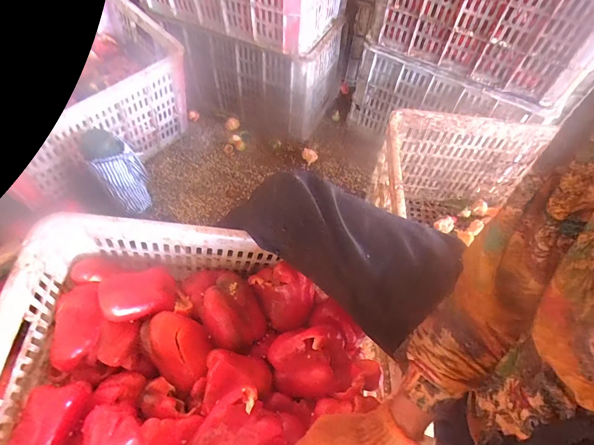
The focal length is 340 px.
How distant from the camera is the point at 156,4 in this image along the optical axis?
0.89m

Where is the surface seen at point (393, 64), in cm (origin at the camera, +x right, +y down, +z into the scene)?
(25.3, -41.4, 88.5)

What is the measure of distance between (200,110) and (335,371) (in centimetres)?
93.2

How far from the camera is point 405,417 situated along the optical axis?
1.076ft

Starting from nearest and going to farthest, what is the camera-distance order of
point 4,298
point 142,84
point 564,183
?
point 564,183
point 4,298
point 142,84

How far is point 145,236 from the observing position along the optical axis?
1.640ft

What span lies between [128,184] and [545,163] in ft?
2.70

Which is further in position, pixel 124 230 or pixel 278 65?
pixel 278 65

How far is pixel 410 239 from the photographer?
46.0 cm

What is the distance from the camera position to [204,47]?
93.2 cm

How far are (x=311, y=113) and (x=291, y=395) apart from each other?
0.77 metres

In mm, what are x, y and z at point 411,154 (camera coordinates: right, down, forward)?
(285, -168, 841)

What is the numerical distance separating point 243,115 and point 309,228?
2.439 ft

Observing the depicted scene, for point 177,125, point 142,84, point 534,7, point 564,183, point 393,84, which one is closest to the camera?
point 564,183

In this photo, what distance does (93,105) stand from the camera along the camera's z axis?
75.9 centimetres

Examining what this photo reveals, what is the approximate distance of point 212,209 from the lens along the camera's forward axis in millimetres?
934

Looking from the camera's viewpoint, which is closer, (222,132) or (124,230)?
(124,230)

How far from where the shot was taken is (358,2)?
3.307ft

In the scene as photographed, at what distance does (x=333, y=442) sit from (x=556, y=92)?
843 mm

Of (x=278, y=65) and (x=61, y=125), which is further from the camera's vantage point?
(x=278, y=65)

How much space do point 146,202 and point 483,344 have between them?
0.84 meters

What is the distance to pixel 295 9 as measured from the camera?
0.73 meters

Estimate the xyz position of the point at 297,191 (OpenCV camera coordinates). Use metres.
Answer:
(0.000, -0.043, 0.472)
